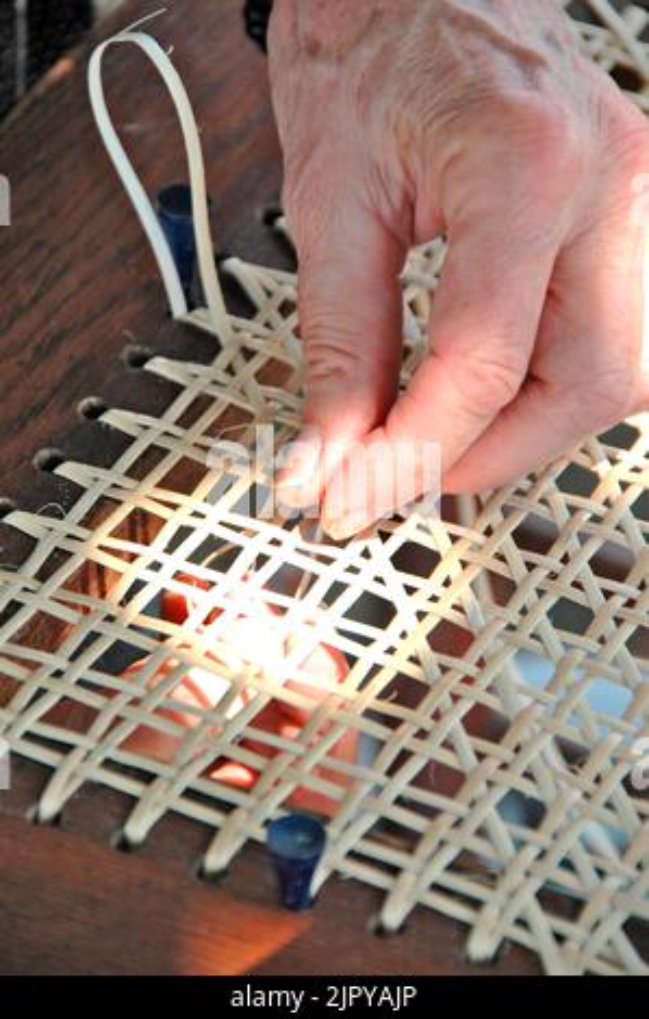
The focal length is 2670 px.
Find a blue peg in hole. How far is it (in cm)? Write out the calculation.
Location: (179, 230)
Edges: (172, 185), (189, 302)
Size in pixels = sqrt((189 - 172)**2 + (302 - 185)**2) = 118 px
Real size ~ 2.8 cm
Depth = focal length * real size / size in pixels = 2670 * 2.8 / 118 = 63.4 cm
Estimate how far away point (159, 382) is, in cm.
61.7
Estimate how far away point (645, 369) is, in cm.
58.9
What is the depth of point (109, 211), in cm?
65.8
